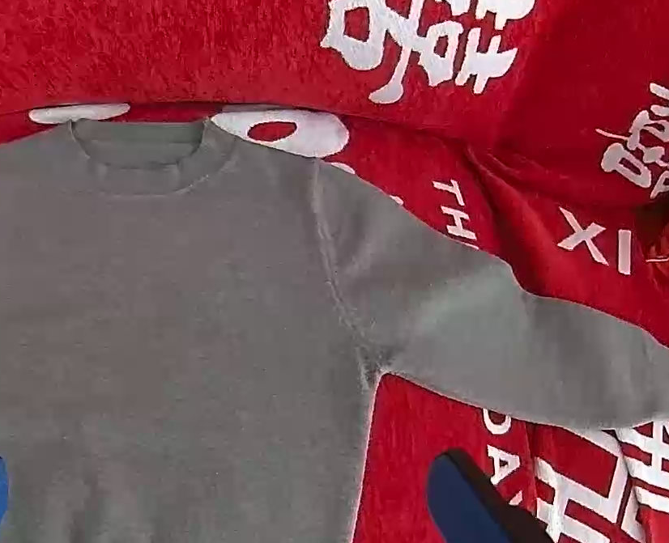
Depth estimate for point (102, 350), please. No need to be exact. The range from the camera to point (102, 350) is 13 in.
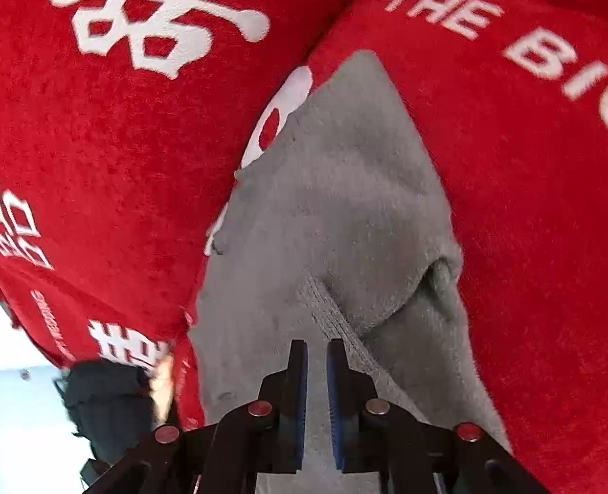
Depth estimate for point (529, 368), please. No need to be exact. The range from the camera to point (529, 368) is 3 in.
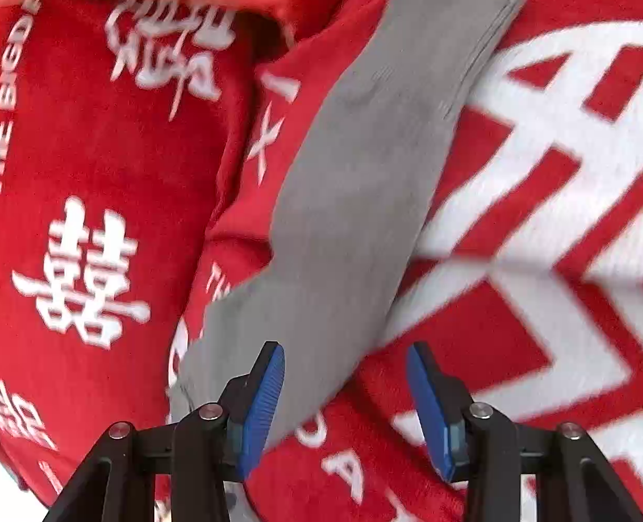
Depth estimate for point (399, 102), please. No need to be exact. The range from the camera to point (399, 102) is 5 in.
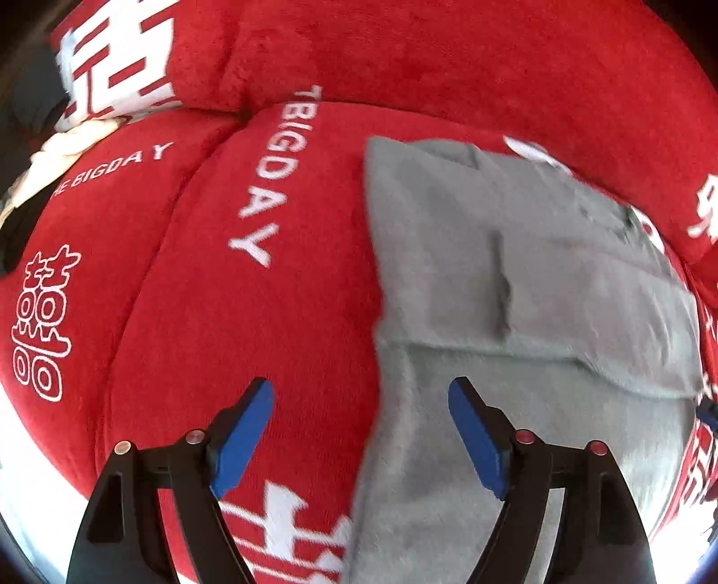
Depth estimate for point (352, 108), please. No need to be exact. The range from the camera to point (352, 108) is 9 in.
